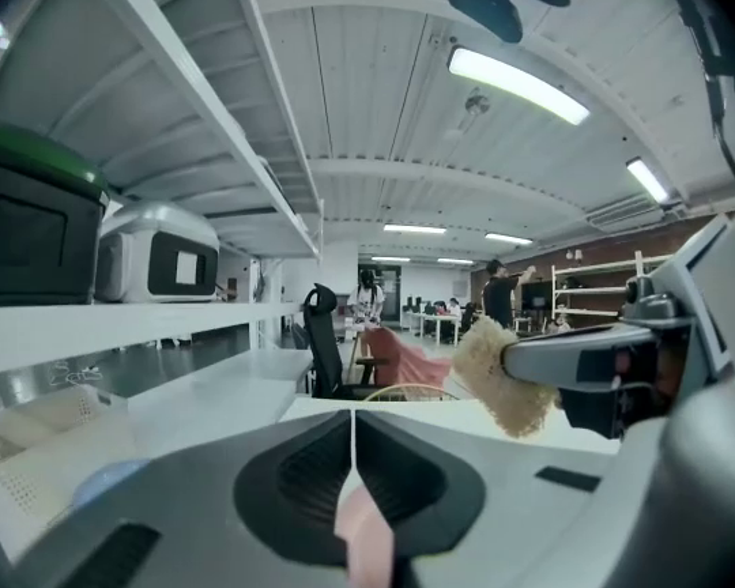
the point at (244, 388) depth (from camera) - 0.78 meters
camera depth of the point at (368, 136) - 2.03 meters
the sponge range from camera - 0.13 meters
